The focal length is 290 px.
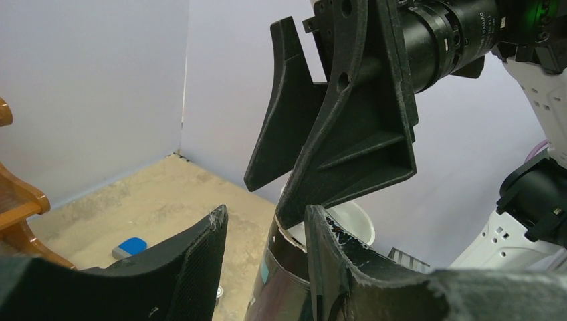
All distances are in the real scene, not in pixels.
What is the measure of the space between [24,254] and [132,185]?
0.27m

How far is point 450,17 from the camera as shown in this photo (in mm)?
181

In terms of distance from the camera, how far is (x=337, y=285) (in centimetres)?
7.9

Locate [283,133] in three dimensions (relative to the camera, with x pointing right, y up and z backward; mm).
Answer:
(-3, 21, -206)

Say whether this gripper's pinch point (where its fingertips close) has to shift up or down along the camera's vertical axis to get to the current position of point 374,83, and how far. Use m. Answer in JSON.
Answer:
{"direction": "up", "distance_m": 0.067}

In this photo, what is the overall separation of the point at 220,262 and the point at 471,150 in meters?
0.65

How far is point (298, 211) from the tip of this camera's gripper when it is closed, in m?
0.01

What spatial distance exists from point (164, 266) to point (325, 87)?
0.17m

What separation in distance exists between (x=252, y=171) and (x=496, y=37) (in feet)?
0.64

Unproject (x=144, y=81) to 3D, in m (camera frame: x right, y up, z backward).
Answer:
(-0.364, 0.206, -0.722)

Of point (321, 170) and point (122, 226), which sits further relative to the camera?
point (122, 226)

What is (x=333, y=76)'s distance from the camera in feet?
0.48

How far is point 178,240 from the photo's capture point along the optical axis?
97mm

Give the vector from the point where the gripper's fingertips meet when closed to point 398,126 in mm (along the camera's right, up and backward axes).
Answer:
(66, 45, -4)

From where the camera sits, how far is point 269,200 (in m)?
0.86

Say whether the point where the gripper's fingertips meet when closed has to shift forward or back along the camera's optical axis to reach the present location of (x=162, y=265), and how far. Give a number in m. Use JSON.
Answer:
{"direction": "back", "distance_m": 0.073}

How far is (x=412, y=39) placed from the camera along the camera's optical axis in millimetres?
169

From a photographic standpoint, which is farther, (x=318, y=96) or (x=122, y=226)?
(x=122, y=226)

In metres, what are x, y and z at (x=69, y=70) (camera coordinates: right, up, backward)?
(-0.422, 0.179, -0.549)

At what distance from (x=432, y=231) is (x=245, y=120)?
0.57 metres

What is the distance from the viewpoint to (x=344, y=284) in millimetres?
71

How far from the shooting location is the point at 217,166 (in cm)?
92.7

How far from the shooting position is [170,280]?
71 millimetres

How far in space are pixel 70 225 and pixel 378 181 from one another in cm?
67.7

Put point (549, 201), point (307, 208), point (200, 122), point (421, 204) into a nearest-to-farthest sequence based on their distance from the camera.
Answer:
1. point (307, 208)
2. point (549, 201)
3. point (421, 204)
4. point (200, 122)

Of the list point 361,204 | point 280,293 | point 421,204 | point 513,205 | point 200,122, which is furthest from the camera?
point 200,122
